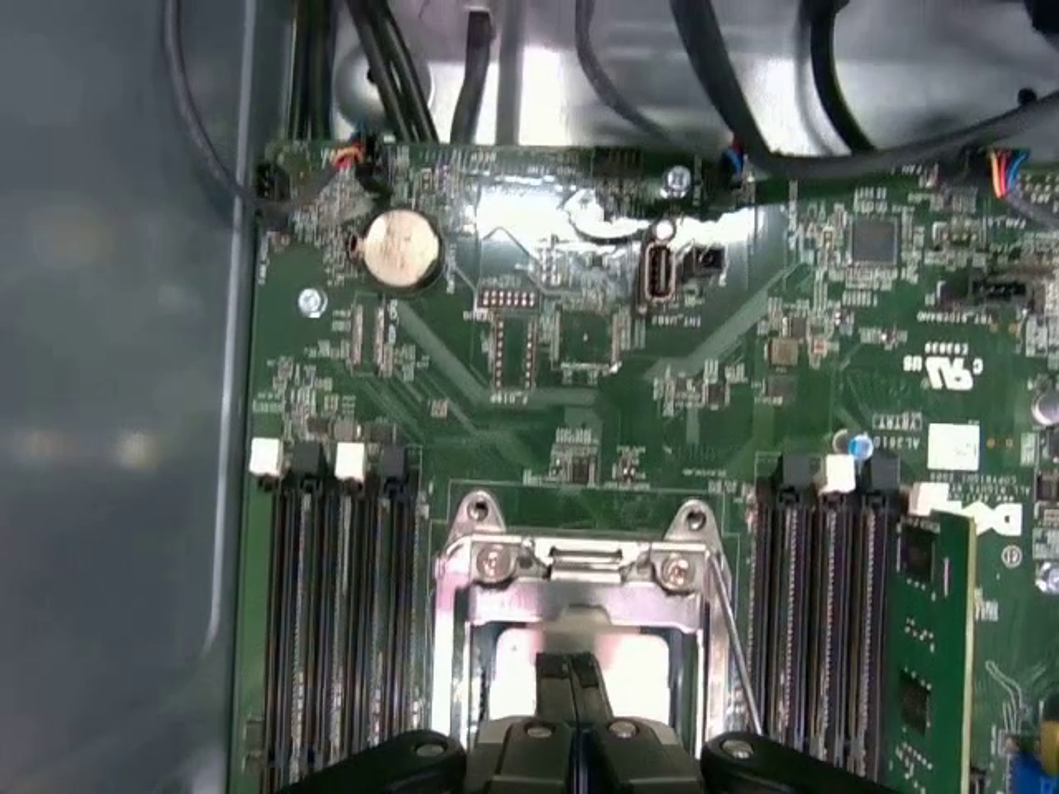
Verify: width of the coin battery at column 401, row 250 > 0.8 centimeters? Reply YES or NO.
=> YES
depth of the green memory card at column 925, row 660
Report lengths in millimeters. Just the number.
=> 147
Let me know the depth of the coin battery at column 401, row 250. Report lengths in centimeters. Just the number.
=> 16.6
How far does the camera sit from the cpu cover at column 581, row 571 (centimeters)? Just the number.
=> 16.4
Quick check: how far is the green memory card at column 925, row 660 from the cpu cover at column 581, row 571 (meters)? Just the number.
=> 0.080
